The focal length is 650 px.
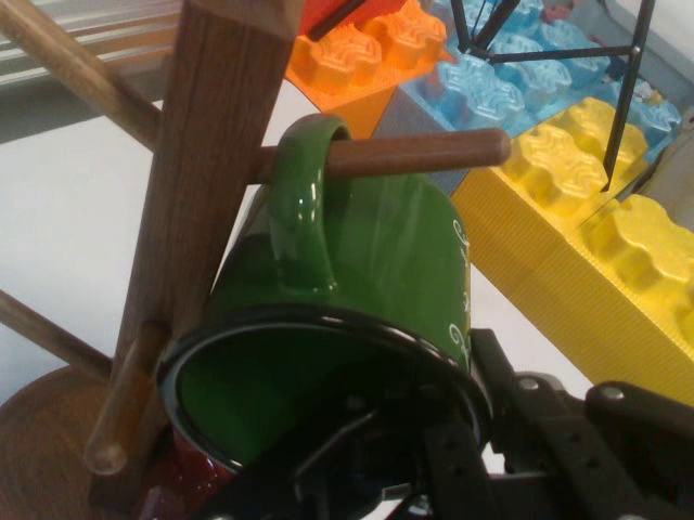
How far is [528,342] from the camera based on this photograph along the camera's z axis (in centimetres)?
53.8

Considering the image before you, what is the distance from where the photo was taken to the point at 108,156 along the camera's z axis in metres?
0.495

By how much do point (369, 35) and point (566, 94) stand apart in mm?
361

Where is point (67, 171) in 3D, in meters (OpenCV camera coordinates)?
(-0.201, -0.062, 0.473)

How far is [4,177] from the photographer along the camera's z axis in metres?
0.450

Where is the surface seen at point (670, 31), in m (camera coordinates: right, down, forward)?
(0.578, -0.409, 1.188)

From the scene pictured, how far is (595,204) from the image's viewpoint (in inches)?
34.94

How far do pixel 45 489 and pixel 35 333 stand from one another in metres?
0.141

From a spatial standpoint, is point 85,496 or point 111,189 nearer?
point 85,496

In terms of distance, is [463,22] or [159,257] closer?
[159,257]

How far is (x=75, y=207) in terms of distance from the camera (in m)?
0.457

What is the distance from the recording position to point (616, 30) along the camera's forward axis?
123.3 centimetres

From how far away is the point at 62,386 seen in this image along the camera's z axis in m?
0.357

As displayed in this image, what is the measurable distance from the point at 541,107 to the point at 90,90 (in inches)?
36.97

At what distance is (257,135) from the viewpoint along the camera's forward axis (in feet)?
0.491

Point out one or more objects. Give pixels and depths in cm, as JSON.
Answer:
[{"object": "round wooden peg", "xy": [434, 154], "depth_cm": 15.5}]

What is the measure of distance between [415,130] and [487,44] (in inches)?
6.80

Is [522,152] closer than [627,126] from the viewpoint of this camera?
Yes
